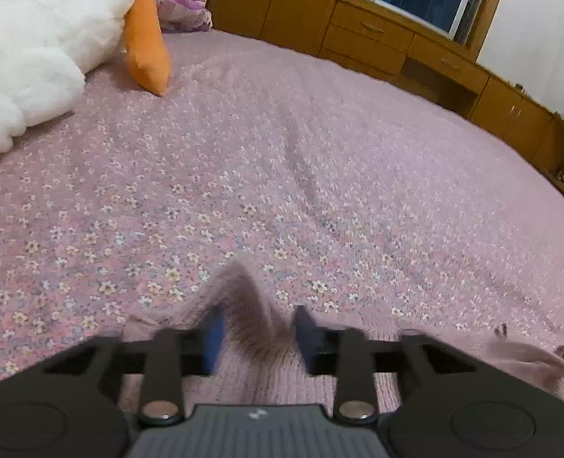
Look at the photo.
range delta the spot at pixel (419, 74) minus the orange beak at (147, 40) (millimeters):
1511
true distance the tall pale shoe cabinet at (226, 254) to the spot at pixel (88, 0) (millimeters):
Not found.
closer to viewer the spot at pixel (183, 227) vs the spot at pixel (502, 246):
spot at pixel (183, 227)
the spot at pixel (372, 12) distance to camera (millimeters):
1676
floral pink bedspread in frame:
True.
